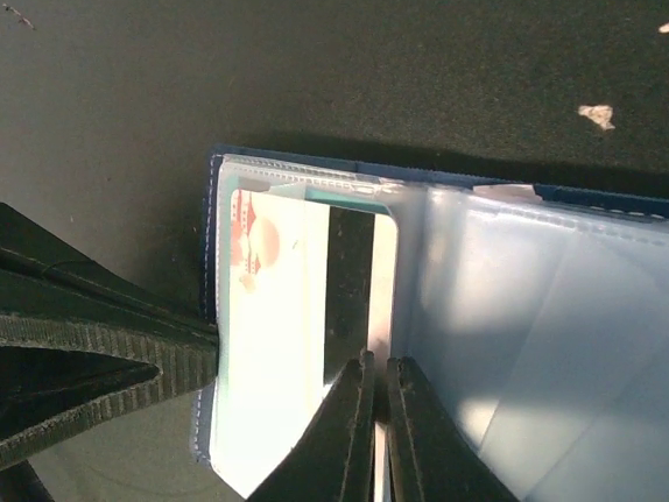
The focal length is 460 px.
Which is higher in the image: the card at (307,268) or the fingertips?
the card at (307,268)
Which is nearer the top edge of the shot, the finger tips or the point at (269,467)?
the finger tips
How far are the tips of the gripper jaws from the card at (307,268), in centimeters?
3.2
